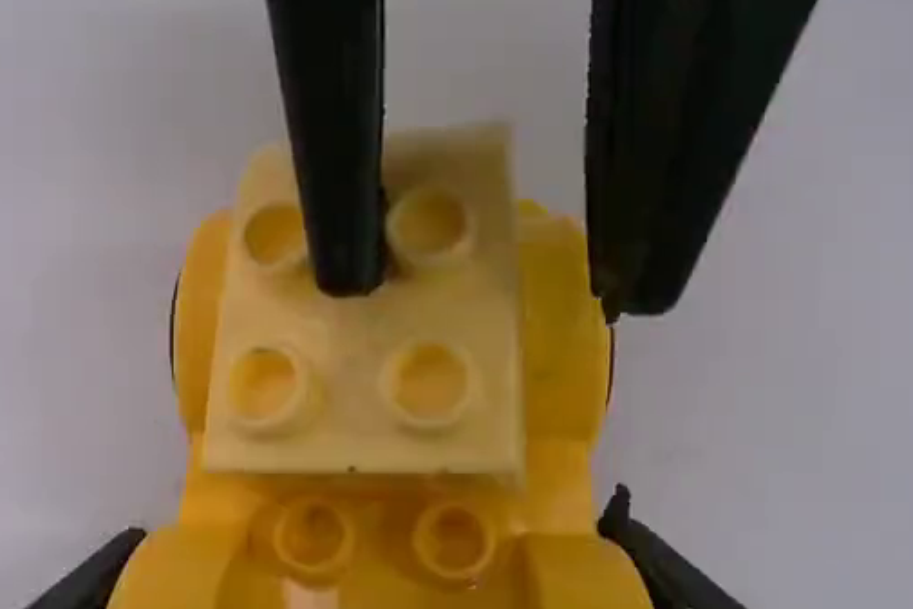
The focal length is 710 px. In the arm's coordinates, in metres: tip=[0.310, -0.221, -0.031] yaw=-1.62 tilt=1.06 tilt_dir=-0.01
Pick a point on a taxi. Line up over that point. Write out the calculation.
Taxi: at (387, 519)
Where the gripper would land: (378, 562)
Error right in the image ≈ 0.002 m
Error up in the image ≈ 0.000 m
Image right, in the arm's axes = (cos(yaw), sin(yaw)) = (cos(-1.62), sin(-1.62)) = (-0.049, -0.999)
Image up, in the arm's axes = (-sin(yaw), cos(yaw)) = (0.999, -0.049)
Move = error right × image right + error up × image up = 0.002 × (-0.049, -0.999) + 0.000 × (0.999, -0.049) = (0.000, -0.002) m
Goal = tip + move = (0.310, -0.221) + (0.000, -0.002) = (0.310, -0.223) m
Distance to move = √(0.000² + (-0.002)²) = 0.002 m
Lined up before moving (within 0.02 m)? 0.002 < 0.02, so yes
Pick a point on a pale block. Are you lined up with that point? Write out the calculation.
Pale block: at (478, 320)
Where the gripper would land: (378, 562)
Error right in the image ≈ 0.012 m
Error up in the image ≈ 0.016 m
Image right, in the arm's axes = (cos(yaw), sin(yaw)) = (cos(-1.62), sin(-1.62)) = (-0.049, -0.999)
Image up, in the arm's axes = (-sin(yaw), cos(yaw)) = (0.999, -0.049)
Move = error right × image right + error up × image up = 0.012 × (-0.049, -0.999) + 0.016 × (0.999, -0.049) = (0.015, -0.013) m
Goal = tip + move = (0.310, -0.221) + (0.015, -0.013) = (0.325, -0.234) m
Distance to move = √(0.015² + (-0.013)²) = 0.01985 m
Lined up (within 0.02 m)? 0.01985 < 0.02, so yes
